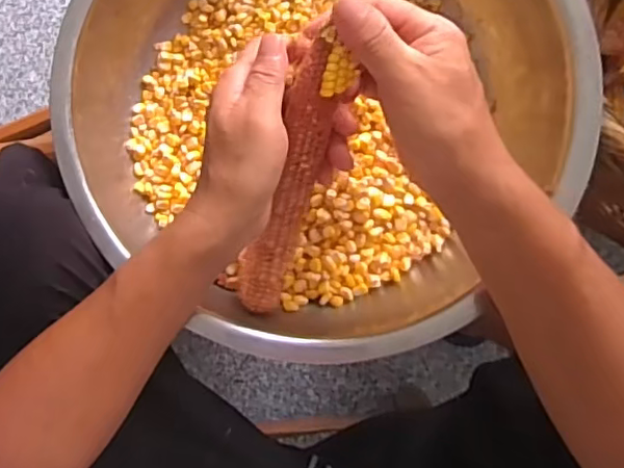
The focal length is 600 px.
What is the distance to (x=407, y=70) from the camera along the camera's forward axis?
341 mm

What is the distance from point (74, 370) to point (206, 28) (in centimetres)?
30.2

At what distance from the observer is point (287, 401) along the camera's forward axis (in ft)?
2.993

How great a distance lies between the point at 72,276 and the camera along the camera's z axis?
0.387 meters

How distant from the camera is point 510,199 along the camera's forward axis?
36.1cm

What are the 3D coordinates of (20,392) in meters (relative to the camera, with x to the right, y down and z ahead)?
(-0.176, 0.095, 0.345)

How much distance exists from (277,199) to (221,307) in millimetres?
113

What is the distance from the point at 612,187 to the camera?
0.546m

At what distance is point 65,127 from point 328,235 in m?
0.220

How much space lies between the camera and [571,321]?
1.223 feet

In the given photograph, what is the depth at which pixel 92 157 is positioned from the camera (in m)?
0.462

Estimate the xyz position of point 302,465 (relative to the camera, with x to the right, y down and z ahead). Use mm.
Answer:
(-15, 164, 473)

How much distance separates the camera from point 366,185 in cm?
48.8

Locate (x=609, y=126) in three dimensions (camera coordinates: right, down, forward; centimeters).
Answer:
(22.0, -8.9, 52.4)

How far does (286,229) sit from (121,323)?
12.9cm

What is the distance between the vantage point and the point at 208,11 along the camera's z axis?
49.2 cm
